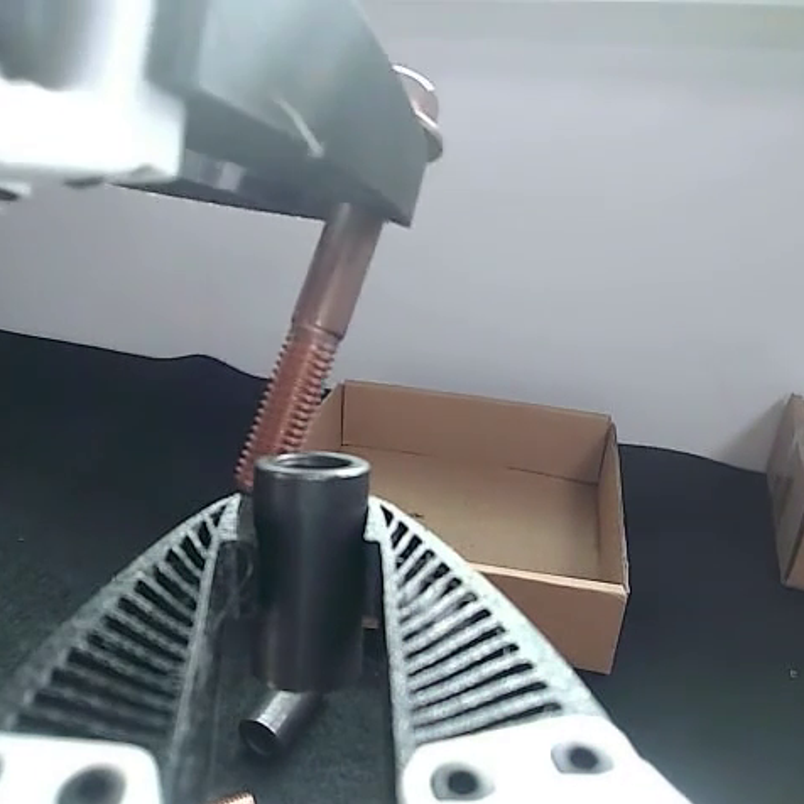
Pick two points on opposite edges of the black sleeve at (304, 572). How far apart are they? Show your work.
True size ≈ 1.7 cm
Edges: (257, 572), (365, 572)
Size in pixels = 365 − 257 = 108 px
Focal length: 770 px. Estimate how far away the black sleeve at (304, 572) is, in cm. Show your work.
Distance = focal length × true size / size in pixels = 770 × 1.7 / 108 = 12.1 cm
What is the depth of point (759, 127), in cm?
38.3
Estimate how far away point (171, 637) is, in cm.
9.5
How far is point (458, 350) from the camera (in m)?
0.49
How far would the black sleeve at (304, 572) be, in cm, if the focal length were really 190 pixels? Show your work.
Distance = focal length × true size / size in pixels = 190 × 1.7 / 108 = 3.0 cm
